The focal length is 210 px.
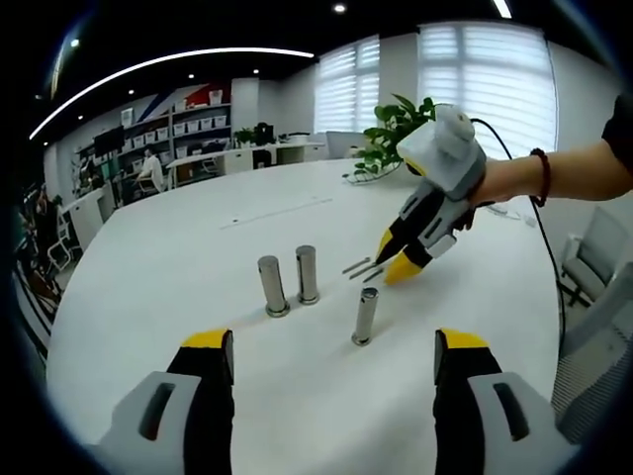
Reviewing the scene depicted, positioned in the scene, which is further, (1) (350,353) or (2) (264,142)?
(2) (264,142)

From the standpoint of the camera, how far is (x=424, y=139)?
0.153m

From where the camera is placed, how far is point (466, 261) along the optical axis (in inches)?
11.71

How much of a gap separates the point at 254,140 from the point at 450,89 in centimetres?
308.8

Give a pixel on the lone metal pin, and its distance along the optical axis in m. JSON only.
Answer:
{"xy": [366, 315], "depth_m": 0.159}

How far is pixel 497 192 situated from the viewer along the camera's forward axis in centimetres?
16.0

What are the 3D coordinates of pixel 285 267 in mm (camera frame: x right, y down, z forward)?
(-60, 37, 284)

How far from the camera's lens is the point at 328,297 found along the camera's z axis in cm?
23.5

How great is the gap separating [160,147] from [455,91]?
5697 mm

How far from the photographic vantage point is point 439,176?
16.0 centimetres

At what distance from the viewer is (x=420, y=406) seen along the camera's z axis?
11.7 centimetres

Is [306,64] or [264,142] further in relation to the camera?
[306,64]

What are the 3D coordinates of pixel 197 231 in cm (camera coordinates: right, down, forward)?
(-27.3, -2.0, 37.5)

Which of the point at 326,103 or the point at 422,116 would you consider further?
the point at 326,103

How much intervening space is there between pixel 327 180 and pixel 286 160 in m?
3.287

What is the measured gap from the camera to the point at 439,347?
0.286ft

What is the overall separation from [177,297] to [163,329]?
0.054 metres

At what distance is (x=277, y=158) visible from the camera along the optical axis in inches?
153.69
